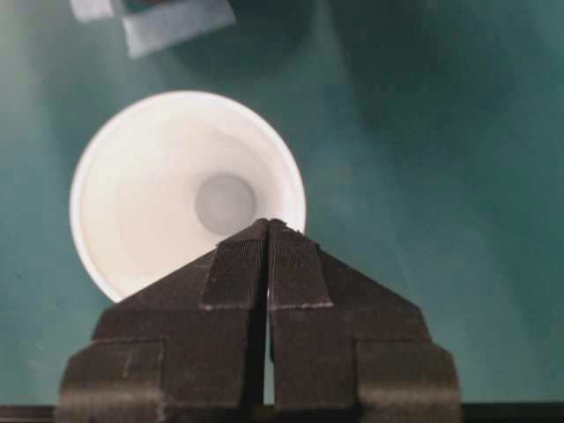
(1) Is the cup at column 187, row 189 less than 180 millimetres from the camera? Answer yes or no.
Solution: No.
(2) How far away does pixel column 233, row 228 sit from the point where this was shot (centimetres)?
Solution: Maybe 26.7 centimetres.
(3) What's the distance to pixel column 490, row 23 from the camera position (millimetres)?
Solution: Pixel column 490, row 23 sits about 259 millimetres away.
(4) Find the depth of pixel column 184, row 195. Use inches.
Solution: I'd estimate 10.3 inches.
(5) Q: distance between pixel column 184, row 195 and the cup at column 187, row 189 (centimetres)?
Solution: Somewhere around 0.3 centimetres.
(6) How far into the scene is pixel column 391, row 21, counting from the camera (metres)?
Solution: Looks like 0.262 metres.
